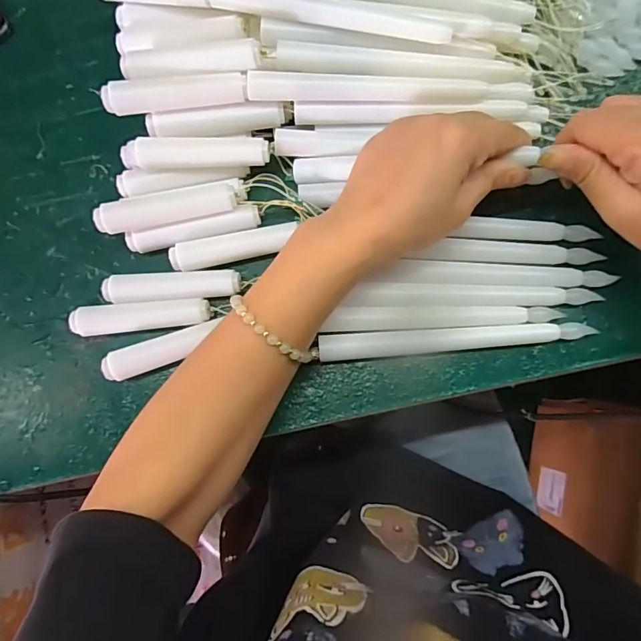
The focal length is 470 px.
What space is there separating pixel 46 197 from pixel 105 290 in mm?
94

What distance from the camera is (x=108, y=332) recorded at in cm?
31.0

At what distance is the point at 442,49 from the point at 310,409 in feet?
0.792

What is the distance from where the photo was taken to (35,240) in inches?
13.15

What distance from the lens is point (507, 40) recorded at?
0.969 feet

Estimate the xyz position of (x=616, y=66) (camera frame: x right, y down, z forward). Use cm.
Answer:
(20.1, -17.3, 31.8)

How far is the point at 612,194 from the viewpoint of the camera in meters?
0.252

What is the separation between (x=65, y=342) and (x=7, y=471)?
0.093 metres

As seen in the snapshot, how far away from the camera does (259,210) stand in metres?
0.314

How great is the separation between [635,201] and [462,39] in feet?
0.463

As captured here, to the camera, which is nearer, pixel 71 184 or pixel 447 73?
pixel 447 73

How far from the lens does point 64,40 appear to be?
35.4 centimetres

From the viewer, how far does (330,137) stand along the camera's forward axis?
0.316 metres

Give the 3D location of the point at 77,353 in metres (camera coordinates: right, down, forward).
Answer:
(-0.167, 0.023, 0.321)

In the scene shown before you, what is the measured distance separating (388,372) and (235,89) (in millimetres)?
204

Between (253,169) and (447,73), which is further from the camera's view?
(253,169)

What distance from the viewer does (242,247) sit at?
0.317m

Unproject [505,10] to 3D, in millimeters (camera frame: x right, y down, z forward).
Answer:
(113, -190, 287)

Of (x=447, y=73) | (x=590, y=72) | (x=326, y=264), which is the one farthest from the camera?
(x=590, y=72)

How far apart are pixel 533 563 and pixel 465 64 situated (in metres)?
0.359

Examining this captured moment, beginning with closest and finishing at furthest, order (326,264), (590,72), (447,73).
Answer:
1. (326,264)
2. (447,73)
3. (590,72)

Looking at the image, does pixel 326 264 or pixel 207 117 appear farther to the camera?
pixel 207 117

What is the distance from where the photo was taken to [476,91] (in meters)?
0.293
